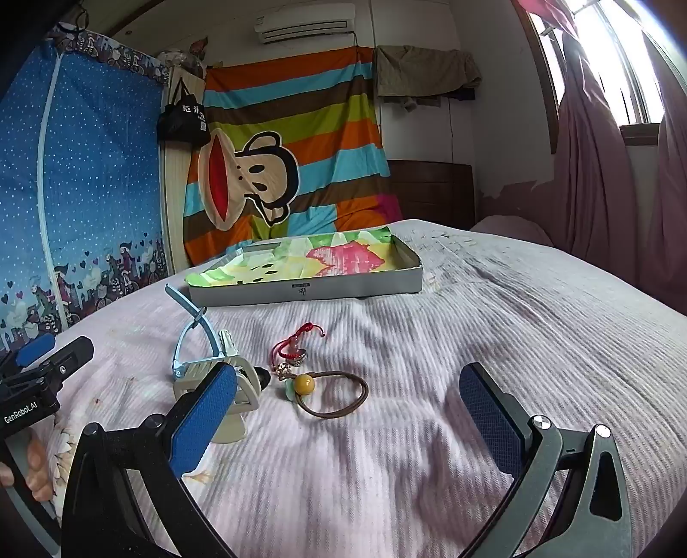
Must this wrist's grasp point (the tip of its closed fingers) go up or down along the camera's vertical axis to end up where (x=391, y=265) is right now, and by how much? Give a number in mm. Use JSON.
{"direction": "up", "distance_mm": 80}

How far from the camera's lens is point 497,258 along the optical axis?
0.378m

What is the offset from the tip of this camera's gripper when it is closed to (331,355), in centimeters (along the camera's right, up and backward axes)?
(-1.4, -2.6, -11.5)

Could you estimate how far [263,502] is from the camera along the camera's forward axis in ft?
0.363

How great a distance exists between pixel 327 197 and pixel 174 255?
980mm

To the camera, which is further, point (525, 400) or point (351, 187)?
point (351, 187)

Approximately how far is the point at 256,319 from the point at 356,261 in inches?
9.58

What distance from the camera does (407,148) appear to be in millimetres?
1639

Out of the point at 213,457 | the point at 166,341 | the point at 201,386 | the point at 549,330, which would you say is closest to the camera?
the point at 201,386

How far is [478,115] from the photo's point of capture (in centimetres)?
141.9

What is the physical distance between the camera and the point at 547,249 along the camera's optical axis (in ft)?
1.296

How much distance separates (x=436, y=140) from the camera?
159.4 cm

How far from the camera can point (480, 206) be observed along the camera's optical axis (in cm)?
164.9

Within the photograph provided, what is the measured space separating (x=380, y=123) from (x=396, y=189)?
52.5cm

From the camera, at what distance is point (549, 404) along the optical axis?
0.126m

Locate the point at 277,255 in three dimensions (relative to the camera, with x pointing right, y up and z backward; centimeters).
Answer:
(-14.9, 7.4, -56.1)

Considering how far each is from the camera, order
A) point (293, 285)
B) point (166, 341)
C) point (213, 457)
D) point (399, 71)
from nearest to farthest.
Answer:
point (213, 457), point (166, 341), point (293, 285), point (399, 71)

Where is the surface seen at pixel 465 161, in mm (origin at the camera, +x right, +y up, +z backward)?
(870, 931, -1609)

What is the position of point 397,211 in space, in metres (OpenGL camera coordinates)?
(0.335, 0.499, -1.621)

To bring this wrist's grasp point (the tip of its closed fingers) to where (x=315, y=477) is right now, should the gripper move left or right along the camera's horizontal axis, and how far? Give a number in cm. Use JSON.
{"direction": "left", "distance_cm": 1.9}

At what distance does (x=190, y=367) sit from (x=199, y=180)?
63.19 inches

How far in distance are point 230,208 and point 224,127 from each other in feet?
2.073

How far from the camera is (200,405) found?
76 mm

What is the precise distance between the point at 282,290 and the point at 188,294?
0.177 m

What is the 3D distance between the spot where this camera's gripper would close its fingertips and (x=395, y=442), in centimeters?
7.8

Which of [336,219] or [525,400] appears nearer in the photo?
[525,400]
